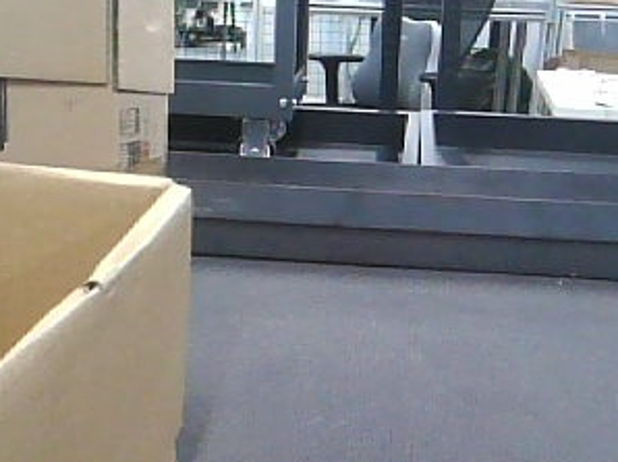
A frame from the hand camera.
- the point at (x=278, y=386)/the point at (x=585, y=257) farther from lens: point at (x=585, y=257)
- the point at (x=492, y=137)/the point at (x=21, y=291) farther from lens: point at (x=492, y=137)
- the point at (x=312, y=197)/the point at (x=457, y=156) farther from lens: point at (x=457, y=156)
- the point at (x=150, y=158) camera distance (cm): 117.8
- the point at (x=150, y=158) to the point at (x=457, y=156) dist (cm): 71.3
